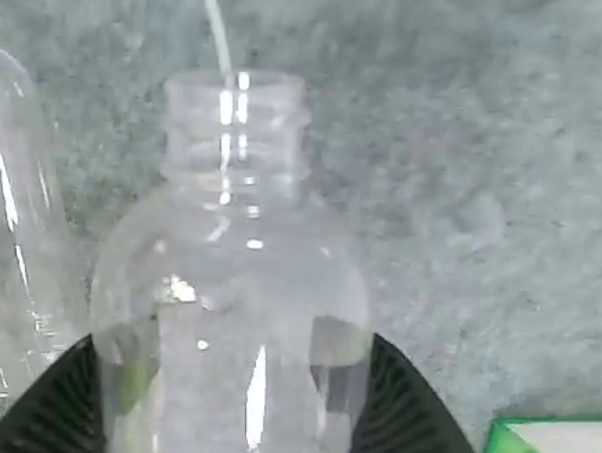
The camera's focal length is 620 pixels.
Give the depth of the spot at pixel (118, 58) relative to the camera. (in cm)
20.0
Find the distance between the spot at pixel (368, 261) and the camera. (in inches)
9.6
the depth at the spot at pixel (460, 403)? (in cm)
27.1
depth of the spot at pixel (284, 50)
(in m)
0.216
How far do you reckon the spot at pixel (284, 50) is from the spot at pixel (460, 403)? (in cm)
16.5
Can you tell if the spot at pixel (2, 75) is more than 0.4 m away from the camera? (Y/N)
N
